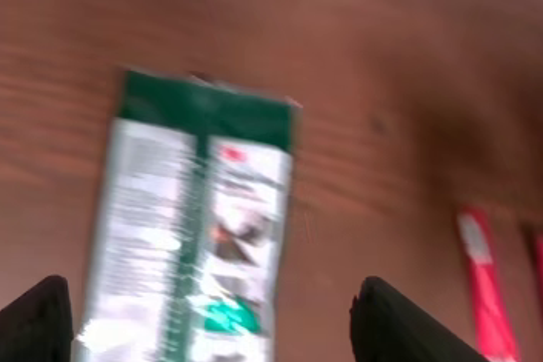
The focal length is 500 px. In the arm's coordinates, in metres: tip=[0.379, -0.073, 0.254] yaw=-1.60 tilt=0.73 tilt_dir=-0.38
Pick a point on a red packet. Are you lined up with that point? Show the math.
Red packet: pixel (493, 331)
Going straight down, the gripper lands at: (92, 255)
Error right in the image ≈ 0.331 m
Error up in the image ≈ -0.062 m
Image right, in the arm's axes = (cos(yaw), sin(yaw)) = (cos(-1.60), sin(-1.60)) = (-0.029, -1.000)
Image up, in the arm's axes = (-sin(yaw), cos(yaw)) = (1.000, -0.029)
Move = error right × image right + error up × image up = 0.331 × (-0.029, -1.000) + (-0.062) × (1.000, -0.029) = (-0.072, -0.329) m
New position = tip + move = (0.379, -0.073) + (-0.072, -0.329) = (0.307, -0.402) m
Length of the move = √((-0.072)² + (-0.329)²) = 0.337 m
Lined up (within 0.02 m)? 0.337 ≥ 0.02, so no
